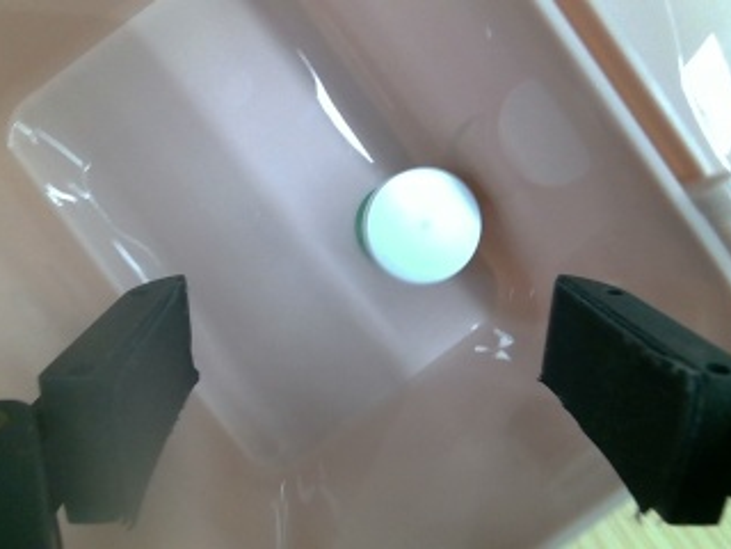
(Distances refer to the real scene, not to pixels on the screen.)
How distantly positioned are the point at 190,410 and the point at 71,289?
7.7cm

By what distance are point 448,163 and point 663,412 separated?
6.69 inches

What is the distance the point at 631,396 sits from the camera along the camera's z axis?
3.06 inches

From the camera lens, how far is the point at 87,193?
211 mm

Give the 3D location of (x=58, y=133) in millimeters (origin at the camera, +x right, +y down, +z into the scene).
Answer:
(-136, -62, 208)

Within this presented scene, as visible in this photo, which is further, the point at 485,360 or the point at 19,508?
the point at 485,360

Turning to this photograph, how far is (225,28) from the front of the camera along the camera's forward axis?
0.215 meters

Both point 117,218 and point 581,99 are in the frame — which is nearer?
point 581,99

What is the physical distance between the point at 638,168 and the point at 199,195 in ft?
0.560

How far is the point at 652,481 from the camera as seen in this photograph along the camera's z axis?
0.245 feet

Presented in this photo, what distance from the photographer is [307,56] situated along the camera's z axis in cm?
22.0

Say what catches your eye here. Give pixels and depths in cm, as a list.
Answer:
- small white-capped bottle (421, 225): 17.3 cm

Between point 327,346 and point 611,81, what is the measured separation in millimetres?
158

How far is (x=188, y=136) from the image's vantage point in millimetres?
216

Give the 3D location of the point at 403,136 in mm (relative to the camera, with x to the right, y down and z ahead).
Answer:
(16, -63, 227)

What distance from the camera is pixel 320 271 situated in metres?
0.227

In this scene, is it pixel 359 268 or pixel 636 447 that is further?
pixel 359 268

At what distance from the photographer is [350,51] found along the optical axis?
0.729 ft
